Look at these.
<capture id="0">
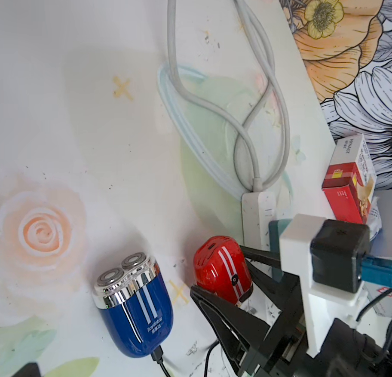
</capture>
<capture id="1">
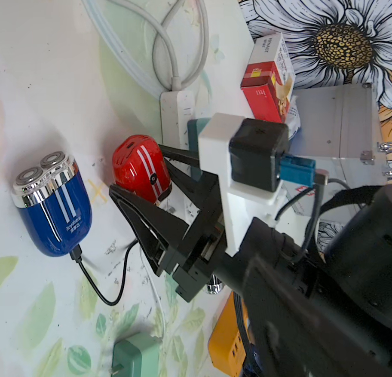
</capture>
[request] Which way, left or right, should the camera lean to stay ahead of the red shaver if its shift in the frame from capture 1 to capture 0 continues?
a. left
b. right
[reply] b.
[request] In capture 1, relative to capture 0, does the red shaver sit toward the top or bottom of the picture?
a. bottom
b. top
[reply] b.
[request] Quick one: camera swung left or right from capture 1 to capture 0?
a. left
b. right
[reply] a.
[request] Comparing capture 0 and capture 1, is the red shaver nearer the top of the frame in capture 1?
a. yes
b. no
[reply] a.
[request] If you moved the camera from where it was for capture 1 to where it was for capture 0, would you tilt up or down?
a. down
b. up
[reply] b.
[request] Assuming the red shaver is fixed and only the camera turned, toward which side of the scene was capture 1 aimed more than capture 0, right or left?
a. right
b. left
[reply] a.
